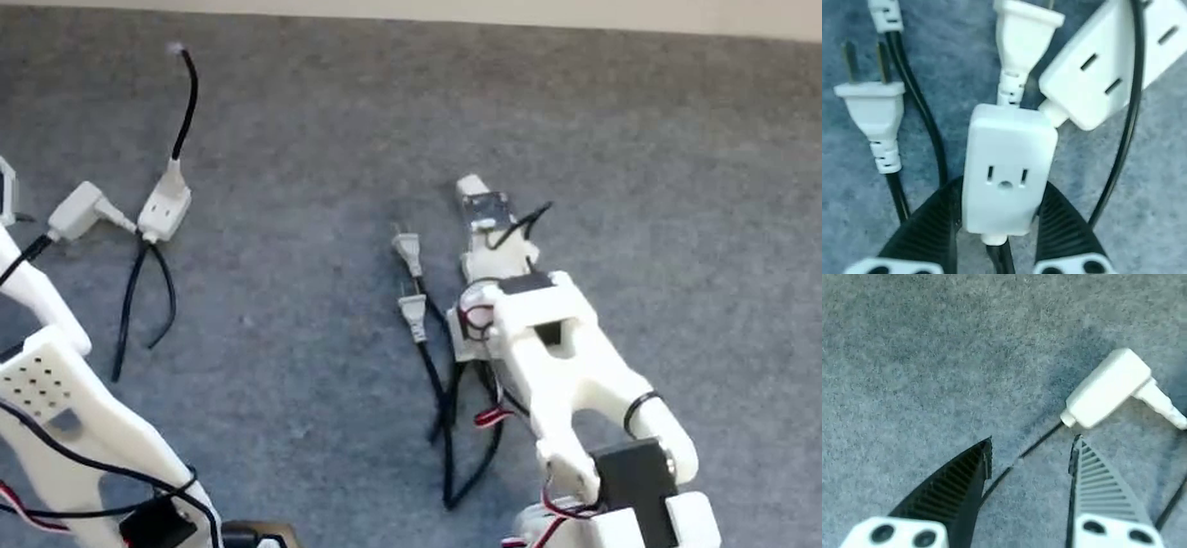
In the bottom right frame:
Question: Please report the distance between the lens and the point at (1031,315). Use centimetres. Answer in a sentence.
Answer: From the viewpoint of this photo, the point at (1031,315) is 19.3 centimetres away.

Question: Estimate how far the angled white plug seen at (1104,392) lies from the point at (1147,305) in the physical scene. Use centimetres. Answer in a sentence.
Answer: A straight line from the point at (1147,305) to the angled white plug seen at (1104,392) would be 7.3 centimetres long.

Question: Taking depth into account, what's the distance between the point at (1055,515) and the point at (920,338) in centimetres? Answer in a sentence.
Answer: The distance of the point at (1055,515) from the point at (920,338) is about 18.0 centimetres.

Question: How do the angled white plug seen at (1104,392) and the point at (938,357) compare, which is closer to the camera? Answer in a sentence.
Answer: For the angled white plug seen at (1104,392) versus the point at (938,357), closer to the camera is the angled white plug seen at (1104,392).

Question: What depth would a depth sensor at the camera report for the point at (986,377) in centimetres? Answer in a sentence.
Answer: In camera coordinates, the point at (986,377) has a depth of 20.6 centimetres.

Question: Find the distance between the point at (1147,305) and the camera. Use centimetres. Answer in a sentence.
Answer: From the viewpoint of this photo, the point at (1147,305) is 17.4 centimetres away.

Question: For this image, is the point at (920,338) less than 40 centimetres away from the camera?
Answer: Yes.

